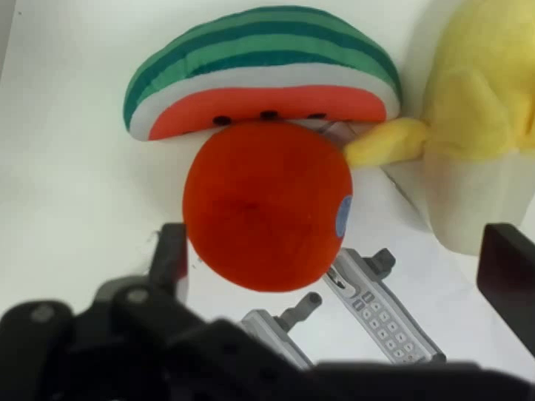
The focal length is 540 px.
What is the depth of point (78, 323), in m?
0.114
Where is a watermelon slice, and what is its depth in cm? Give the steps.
Pixel: (278, 62)
Edge pixels: (131, 79), (389, 59)
Apparent span = √((389 − 131)² + (79 − 59)²) = 259 px
Real span ≈ 11.9 cm
Depth = focal length × real span ÷ apparent span = 540 × 11.9 ÷ 259 = 24.8 cm
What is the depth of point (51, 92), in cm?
29.2
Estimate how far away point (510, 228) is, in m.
0.149
